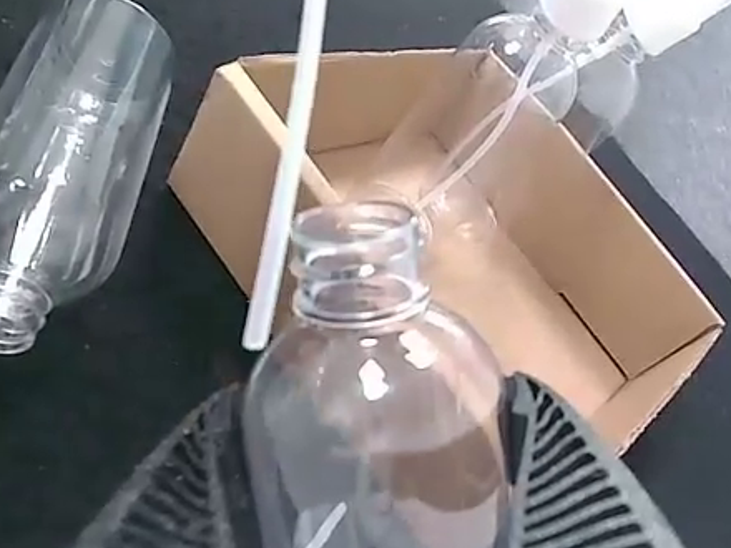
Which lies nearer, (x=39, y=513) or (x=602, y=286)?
(x=39, y=513)

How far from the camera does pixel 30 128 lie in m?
0.195

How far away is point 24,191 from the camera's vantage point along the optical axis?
0.607 feet

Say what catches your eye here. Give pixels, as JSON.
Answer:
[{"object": "clear bottle", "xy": [367, 396]}]

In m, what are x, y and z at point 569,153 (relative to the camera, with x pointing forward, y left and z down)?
(0.297, -0.081, -0.048)

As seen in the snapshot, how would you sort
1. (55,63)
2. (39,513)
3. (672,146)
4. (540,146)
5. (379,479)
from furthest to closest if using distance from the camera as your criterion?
(672,146), (540,146), (55,63), (39,513), (379,479)

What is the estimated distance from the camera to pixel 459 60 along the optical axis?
0.832 ft

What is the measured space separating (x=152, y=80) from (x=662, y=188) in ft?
1.136

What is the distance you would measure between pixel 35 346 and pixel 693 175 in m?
0.397

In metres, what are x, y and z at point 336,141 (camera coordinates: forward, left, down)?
(0.300, 0.011, -0.052)

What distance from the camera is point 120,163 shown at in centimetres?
20.8

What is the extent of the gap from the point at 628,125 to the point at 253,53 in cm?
27.6

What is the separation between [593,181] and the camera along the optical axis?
0.971 feet

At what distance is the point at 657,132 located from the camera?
0.474m

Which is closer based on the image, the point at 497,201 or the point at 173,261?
the point at 173,261

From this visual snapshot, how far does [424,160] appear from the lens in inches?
11.23

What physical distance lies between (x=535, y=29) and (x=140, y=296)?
5.76 inches

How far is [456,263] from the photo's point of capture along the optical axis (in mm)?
298
